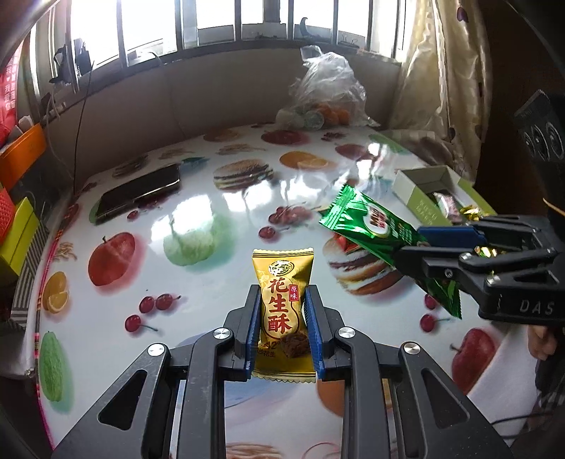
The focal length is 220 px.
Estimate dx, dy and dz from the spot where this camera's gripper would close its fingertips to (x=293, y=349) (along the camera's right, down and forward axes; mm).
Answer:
(7, 22, -31)

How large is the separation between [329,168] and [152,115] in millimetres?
418

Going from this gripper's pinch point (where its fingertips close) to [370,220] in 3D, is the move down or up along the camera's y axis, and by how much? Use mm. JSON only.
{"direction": "up", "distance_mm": 46}

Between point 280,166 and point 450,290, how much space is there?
0.970 feet

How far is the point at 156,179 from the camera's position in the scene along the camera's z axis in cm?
30.9

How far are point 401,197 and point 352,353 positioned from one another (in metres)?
0.280

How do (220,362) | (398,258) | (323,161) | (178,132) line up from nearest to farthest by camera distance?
(220,362)
(398,258)
(323,161)
(178,132)

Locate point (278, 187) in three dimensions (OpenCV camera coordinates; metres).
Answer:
(-0.004, -0.070, 0.300)

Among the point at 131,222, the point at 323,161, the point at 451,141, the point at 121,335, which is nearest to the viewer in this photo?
the point at 121,335

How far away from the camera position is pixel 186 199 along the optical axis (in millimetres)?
285

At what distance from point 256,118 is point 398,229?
495 millimetres

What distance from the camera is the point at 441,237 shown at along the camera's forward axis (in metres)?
0.134

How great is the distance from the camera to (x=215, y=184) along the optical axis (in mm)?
307

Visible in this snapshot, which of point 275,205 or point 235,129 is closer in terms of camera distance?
point 275,205

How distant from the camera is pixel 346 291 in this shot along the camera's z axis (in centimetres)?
19.3

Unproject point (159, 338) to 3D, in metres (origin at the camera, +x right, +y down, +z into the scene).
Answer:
(-0.110, 0.092, 0.158)

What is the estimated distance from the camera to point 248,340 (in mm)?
77

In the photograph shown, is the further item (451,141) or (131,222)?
(451,141)

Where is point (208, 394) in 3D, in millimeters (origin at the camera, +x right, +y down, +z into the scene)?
(-21, 46, 49)

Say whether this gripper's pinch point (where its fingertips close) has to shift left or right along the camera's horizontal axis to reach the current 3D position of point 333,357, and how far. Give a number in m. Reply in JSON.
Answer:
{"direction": "right", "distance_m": 0.020}

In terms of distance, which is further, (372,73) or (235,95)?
(372,73)

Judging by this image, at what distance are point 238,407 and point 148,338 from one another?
0.334ft

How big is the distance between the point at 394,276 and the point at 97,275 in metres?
0.348

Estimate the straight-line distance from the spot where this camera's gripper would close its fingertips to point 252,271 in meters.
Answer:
0.083

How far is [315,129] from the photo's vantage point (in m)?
0.455

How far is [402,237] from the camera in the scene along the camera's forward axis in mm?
129

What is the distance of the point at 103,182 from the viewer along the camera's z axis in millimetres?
337
